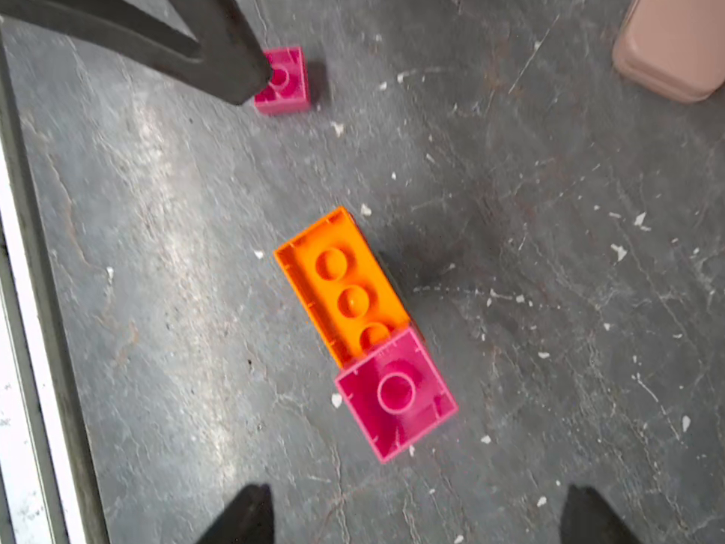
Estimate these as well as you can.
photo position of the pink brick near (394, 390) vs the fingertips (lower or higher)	higher
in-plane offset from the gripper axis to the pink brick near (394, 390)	left: 1.2 cm, then down: 4.0 cm
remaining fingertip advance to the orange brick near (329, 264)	10.4 cm
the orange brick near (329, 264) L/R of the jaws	left
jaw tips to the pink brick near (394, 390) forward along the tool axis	7.0 cm
